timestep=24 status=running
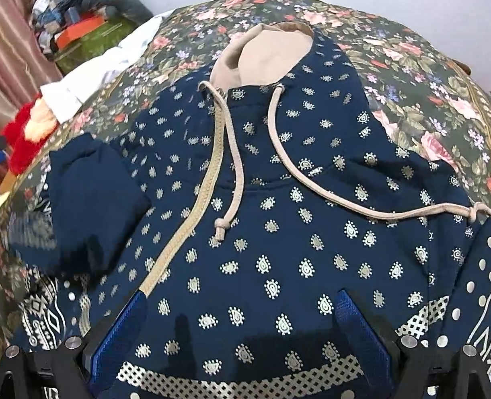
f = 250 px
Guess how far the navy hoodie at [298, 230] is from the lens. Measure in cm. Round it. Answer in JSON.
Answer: {"value_cm": 17}
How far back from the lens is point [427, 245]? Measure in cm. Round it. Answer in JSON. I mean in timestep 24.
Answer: {"value_cm": 13}
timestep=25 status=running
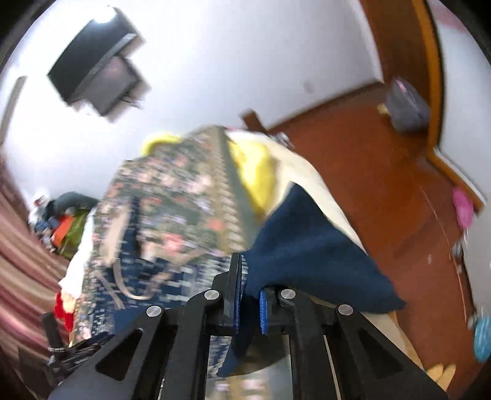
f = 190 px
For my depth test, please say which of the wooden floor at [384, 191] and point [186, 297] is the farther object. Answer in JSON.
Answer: {"value": "wooden floor at [384, 191]"}
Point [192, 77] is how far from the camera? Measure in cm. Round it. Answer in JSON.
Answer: {"value_cm": 106}
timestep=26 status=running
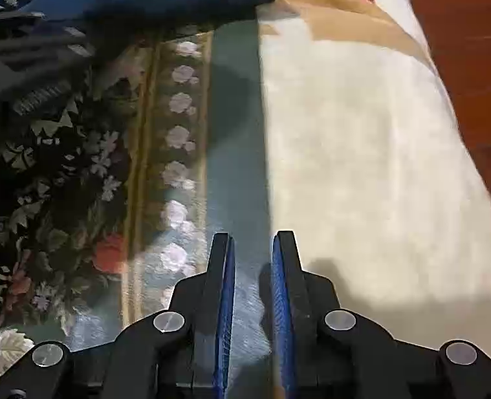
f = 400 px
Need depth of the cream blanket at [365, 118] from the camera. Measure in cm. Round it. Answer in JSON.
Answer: {"value_cm": 19}
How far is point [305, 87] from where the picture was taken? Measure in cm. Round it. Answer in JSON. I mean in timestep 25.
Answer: {"value_cm": 128}
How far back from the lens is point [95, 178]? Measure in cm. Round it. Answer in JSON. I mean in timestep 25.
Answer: {"value_cm": 130}
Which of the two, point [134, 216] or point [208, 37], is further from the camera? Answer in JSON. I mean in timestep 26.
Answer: {"value": "point [208, 37]"}
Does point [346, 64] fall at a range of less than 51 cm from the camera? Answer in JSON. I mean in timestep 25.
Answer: {"value": false}
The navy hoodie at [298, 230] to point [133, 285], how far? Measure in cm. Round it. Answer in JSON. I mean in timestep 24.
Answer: {"value_cm": 14}
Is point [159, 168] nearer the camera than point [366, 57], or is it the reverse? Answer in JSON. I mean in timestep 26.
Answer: {"value": "point [159, 168]"}
